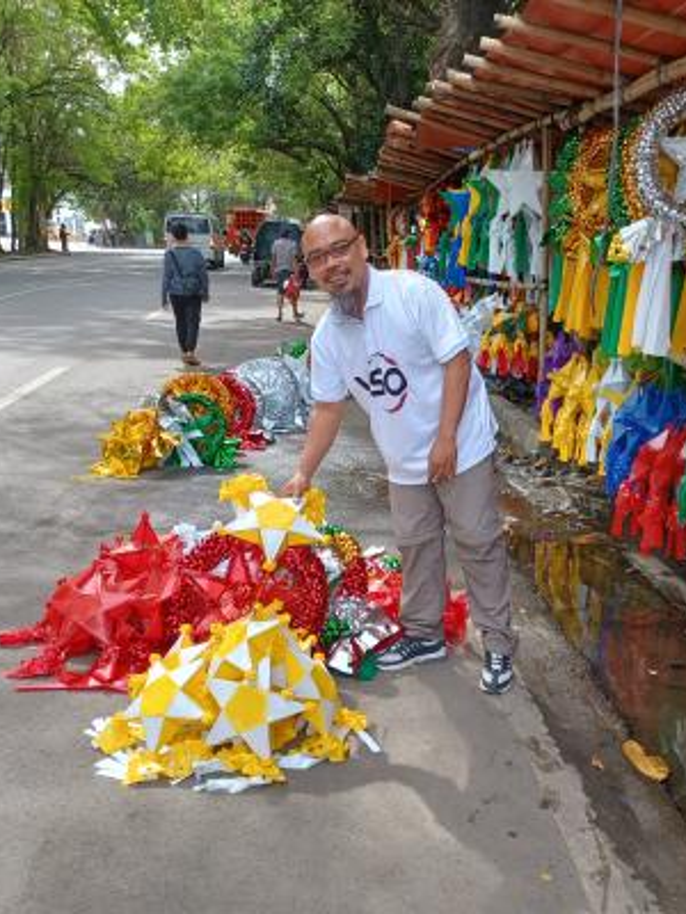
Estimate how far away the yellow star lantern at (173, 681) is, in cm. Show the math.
Endpoints: (186, 627), (148, 749)
Real span ≈ 39.3 cm
Span in the image = √((186 − 148)² + (749 − 627)²) = 128 px
Focal length ≈ 970 px
Distance = focal length × real span / span in the image = 970 × 39.3 / 128 = 297.8 cm
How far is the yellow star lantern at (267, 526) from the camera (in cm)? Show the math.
Endpoints: (254, 492), (313, 545)
Real span ≈ 27.8 cm
Span in the image = √((313 − 254)² + (545 − 492)²) = 79 px
Distance = focal length × real span / span in the image = 970 × 27.8 / 79 = 341.3 cm
